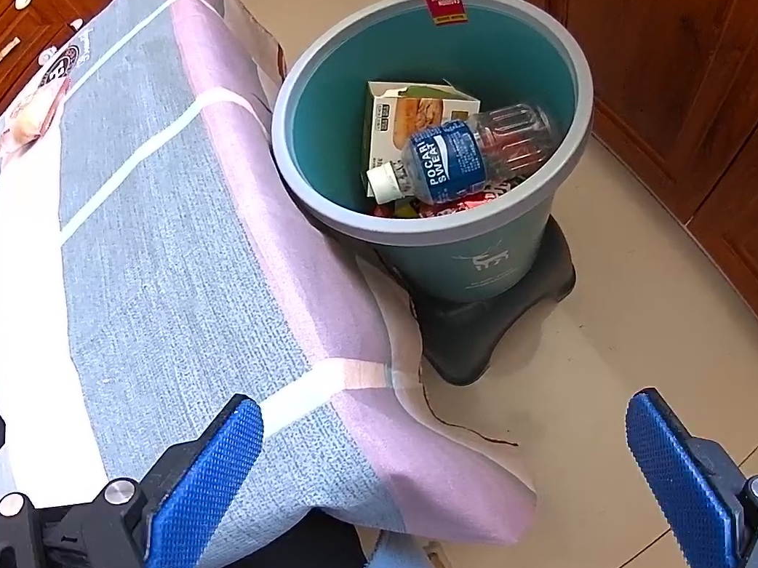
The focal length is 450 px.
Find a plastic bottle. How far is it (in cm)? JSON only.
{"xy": [457, 159], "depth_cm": 33.7}
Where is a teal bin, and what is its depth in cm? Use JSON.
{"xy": [509, 54], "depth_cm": 36.2}
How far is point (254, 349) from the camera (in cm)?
19.4
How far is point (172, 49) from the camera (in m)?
0.292
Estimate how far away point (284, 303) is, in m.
0.200
